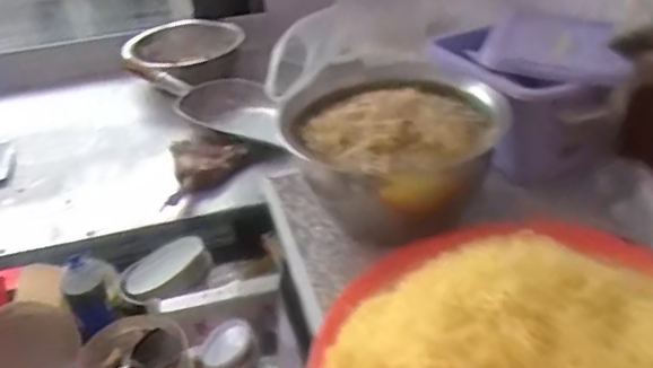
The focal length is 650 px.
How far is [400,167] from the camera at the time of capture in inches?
29.28

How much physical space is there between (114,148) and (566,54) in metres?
0.824

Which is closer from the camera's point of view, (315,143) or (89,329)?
(315,143)

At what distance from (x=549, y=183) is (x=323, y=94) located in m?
0.339

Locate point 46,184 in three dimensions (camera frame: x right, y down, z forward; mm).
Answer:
(-502, 1, 1162)

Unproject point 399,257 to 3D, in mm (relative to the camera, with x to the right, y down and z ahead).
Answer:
(82, 84, 732)

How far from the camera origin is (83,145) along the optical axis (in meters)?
1.265

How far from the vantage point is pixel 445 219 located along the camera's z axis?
2.751ft

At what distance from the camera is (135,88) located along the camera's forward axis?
4.578ft

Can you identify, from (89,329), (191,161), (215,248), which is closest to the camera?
(191,161)

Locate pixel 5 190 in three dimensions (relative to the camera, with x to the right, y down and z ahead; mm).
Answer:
(-571, 11, 1150)

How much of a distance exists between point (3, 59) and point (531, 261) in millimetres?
1345

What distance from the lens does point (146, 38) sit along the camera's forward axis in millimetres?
1535

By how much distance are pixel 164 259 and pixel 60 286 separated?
32.7 cm

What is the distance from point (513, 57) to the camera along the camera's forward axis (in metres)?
0.903

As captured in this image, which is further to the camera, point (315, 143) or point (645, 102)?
point (645, 102)

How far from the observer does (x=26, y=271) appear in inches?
61.29

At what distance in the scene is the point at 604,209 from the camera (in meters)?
0.840

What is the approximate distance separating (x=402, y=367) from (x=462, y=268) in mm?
120

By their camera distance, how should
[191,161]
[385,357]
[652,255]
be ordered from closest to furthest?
[385,357]
[652,255]
[191,161]

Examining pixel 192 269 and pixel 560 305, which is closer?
pixel 560 305

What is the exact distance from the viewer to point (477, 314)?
0.564 metres

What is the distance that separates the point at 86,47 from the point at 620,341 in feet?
4.746
